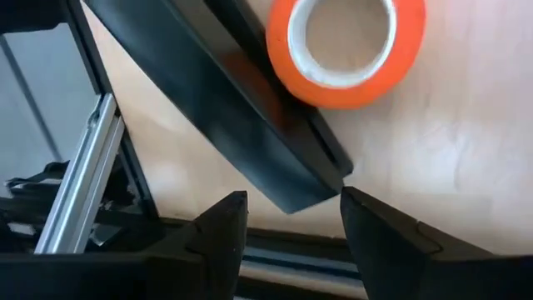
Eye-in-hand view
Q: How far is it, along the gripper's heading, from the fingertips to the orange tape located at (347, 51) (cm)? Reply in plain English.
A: To be level with the orange tape located at (347, 51), the gripper must still advance 4.1 cm.
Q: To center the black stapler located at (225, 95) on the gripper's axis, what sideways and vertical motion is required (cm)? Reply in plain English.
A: To center the black stapler located at (225, 95) on the tool axis, the gripper moves 2.8 cm to the left and 3.9 cm up.
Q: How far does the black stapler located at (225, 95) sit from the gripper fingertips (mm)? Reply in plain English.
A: The Euclidean distance from the gripper fingertips to the black stapler located at (225, 95) is 50 mm.
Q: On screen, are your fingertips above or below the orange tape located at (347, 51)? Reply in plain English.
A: The fingertips appear below the orange tape located at (347, 51) in the picture.
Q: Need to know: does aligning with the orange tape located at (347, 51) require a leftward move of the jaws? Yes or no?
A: no
